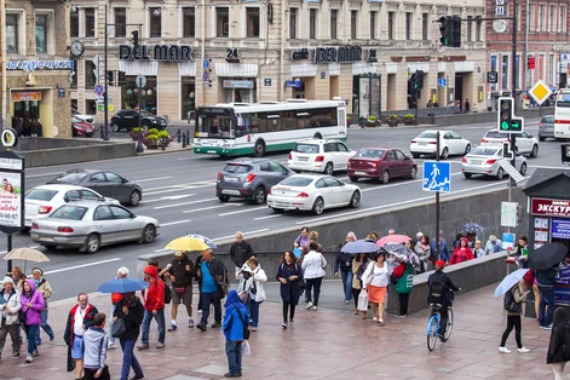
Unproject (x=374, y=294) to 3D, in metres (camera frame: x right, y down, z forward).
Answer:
(1.63, 1.90, 23.07)

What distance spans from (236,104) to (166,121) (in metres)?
21.6

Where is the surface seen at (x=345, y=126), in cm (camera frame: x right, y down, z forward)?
(308, -324, 6483)

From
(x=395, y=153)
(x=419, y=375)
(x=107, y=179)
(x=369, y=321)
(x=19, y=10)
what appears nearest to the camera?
(x=419, y=375)

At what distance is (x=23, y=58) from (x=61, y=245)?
32.8m

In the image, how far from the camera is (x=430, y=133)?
195ft

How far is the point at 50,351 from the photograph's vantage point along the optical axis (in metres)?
20.9

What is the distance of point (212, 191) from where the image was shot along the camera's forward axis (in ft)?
150

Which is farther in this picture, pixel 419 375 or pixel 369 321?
pixel 369 321

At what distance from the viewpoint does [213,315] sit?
23.7 meters

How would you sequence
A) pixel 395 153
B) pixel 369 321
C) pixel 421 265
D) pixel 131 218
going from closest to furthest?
1. pixel 369 321
2. pixel 421 265
3. pixel 131 218
4. pixel 395 153

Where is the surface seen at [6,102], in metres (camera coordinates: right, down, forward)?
(-13.75, -4.34, 62.71)

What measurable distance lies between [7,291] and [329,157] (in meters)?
31.5

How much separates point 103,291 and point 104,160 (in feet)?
128

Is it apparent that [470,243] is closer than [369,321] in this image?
No

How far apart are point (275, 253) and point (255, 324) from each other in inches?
248

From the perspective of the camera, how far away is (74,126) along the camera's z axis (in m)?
73.1

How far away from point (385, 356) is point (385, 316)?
3.33 meters

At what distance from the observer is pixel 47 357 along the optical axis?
2041cm

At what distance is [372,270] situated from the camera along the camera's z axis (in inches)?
905

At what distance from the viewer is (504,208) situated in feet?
92.8

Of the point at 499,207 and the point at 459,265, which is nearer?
the point at 459,265

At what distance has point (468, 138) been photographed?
70525 mm
